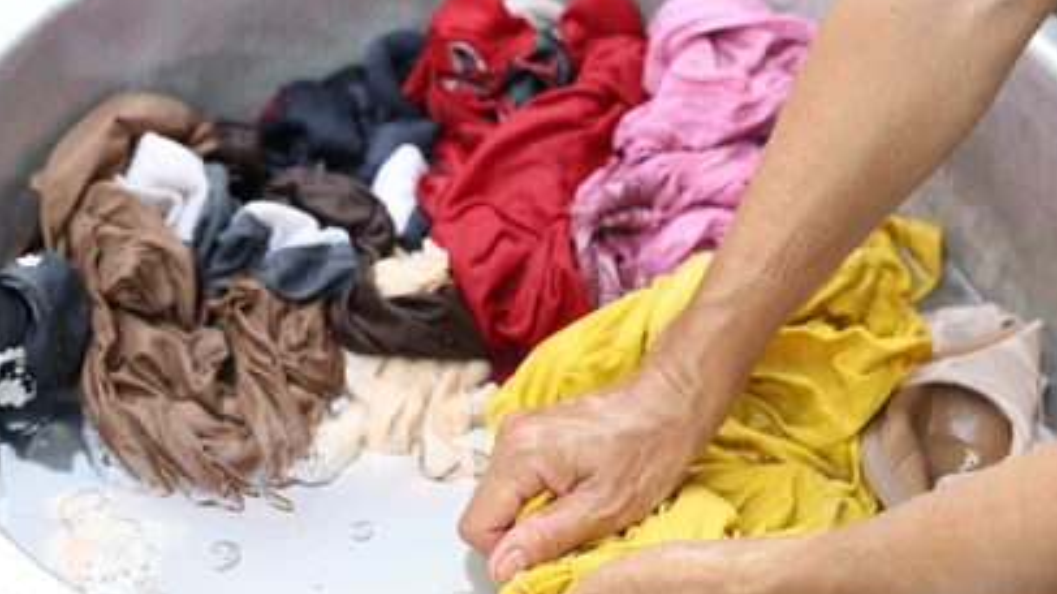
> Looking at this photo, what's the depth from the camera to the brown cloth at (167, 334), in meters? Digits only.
1.03
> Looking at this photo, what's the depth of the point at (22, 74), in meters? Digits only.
1.02
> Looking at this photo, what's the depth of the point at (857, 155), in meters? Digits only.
0.89
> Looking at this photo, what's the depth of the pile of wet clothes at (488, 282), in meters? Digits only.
1.04
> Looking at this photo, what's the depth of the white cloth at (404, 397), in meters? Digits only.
1.05
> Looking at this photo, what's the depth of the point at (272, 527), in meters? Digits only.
1.02
